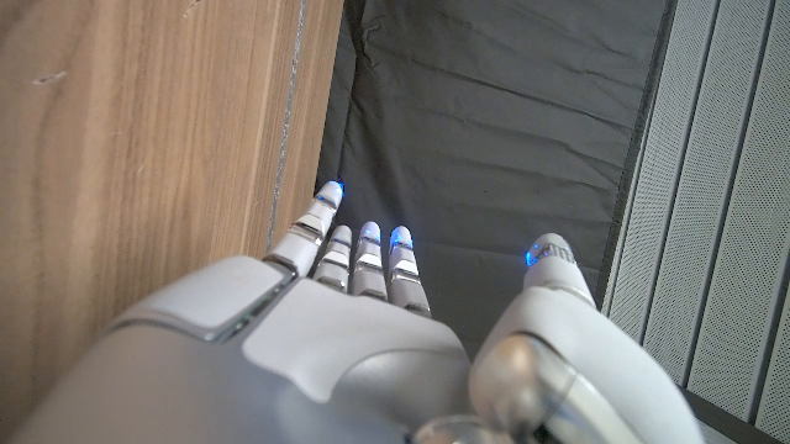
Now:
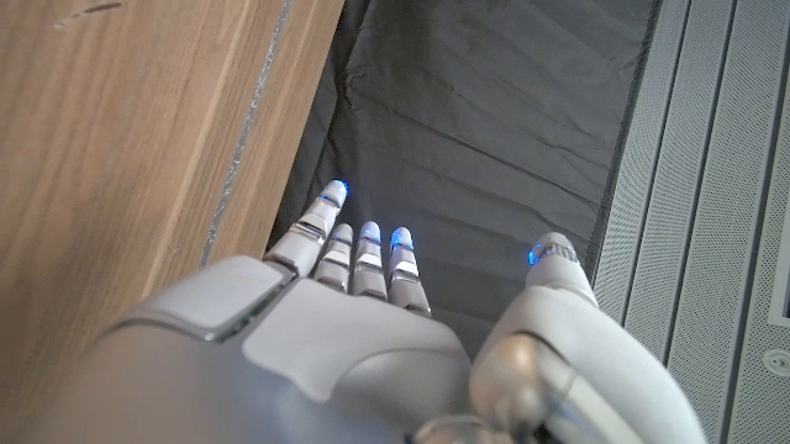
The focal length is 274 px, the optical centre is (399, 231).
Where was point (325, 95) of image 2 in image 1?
[344, 54]
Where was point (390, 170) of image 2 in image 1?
[415, 122]
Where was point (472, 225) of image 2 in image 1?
[499, 166]
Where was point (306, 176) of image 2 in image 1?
[337, 138]
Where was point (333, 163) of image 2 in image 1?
[360, 122]
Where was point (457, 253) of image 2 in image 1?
[486, 195]
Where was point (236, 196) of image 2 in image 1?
[288, 158]
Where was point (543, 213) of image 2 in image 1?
[572, 146]
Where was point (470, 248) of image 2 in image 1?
[499, 189]
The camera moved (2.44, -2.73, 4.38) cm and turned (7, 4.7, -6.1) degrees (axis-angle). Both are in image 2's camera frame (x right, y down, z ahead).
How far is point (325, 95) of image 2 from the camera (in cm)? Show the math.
In image 1: (344, 54)
Lens distortion: small, but non-square pixels can throw off triangulation
Depth ≈ 61.5 cm
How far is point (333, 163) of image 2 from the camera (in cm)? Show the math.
In image 1: (360, 122)
Lens distortion: small, but non-square pixels can throw off triangulation
Depth ≈ 61.6 cm
